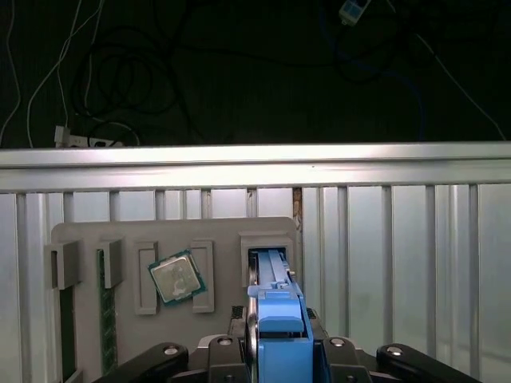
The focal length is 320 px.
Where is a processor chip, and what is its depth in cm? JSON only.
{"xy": [177, 278], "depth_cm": 25.5}
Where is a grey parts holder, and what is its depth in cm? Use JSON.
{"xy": [160, 236], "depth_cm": 26.4}
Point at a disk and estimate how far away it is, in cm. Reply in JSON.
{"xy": [277, 317], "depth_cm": 11.8}
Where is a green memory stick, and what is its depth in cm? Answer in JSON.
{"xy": [102, 310], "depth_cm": 24.8}
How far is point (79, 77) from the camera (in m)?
1.09
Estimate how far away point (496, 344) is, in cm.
28.6
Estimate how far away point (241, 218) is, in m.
0.27
